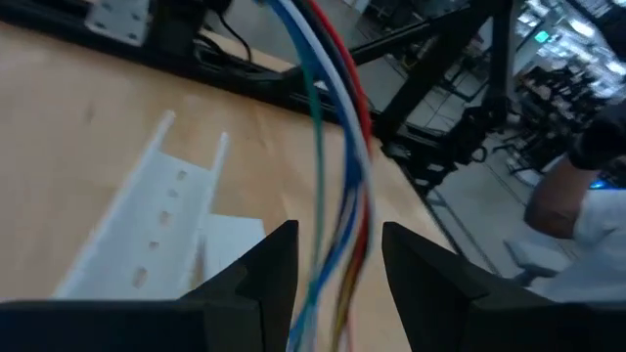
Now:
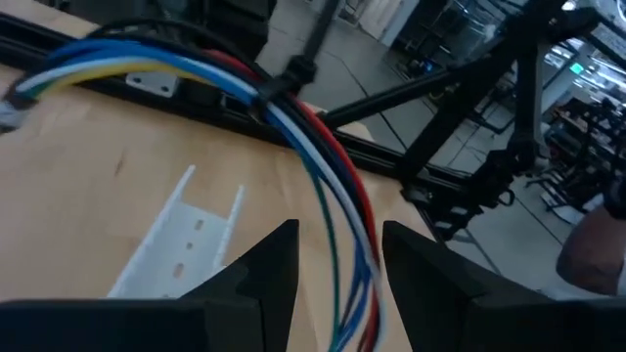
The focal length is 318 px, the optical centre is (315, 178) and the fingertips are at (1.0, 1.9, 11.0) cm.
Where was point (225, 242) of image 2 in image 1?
[211, 193]
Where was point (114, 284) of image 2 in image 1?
[88, 238]
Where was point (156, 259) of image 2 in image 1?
[137, 210]
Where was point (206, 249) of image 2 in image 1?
[191, 200]
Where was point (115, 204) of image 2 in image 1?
[88, 153]
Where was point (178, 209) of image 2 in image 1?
[157, 159]
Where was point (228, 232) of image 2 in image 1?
[213, 183]
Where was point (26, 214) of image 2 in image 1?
out of view
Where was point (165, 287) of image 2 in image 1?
[149, 236]
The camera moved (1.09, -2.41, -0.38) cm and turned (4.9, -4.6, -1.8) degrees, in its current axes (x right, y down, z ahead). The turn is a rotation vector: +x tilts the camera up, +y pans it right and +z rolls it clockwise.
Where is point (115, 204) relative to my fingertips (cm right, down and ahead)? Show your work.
Same point in image 1: (88, 153)
Lens distortion: small
Without the rotation = (88, 153) rotated by (-4.9, 4.6, 1.8) degrees = (126, 175)
Parallax in y = 175 − 204 = -29 px
Pixels from centre = 175 − 178 = -3 px
Depth = (focal length × move down − pixels from centre × move ahead) / parallax = (318 × (-2.41) − (-3) × (-0.38)) / (-29) = (-766.38 − 1.14) / (-29) = -767.52 / (-29) = 26.5 cm
Right of the camera ≈ -16.9 cm
Down from the camera ≈ 2.2 cm
Offset = (right, down, depth) − fingertips = (-16.9, 2.2, 26.5) − (1.0, 1.9, 11.0) = (-17.9, 0.3, 15.5) cm
If I closed now, would that point be between the fingertips? no
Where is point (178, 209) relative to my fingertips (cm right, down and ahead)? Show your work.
Same point in image 1: (157, 159)
Lens distortion: small
Without the rotation = (157, 159) rotated by (-4.9, 4.6, 1.8) degrees = (188, 182)
Parallax in y = 182 − 209 = -27 px
Pixels from centre = 182 − 178 = 4 px
Depth = (focal length × move down − pixels from centre × move ahead) / parallax = (318 × (-2.41) − 4 × (-0.38)) / (-27) = (-766.38 − (-1.52)) / (-27) = -764.86 / (-27) = 28.3 cm
Right of the camera = (x − centre x) × depth / focal length = (178 − 315) × 28.3 / 318 = -12.2 cm
Down from the camera = (y − centre y) × depth / focal length = (209 − 178) × 28.3 / 318 = 2.8 cm
Offset = (right, down, depth) − fingertips = (-12.2, 2.8, 28.3) − (1.0, 1.9, 11.0) = (-13.2, 0.9, 17.3) cm
If I closed now, would that point be between the fingertips? no
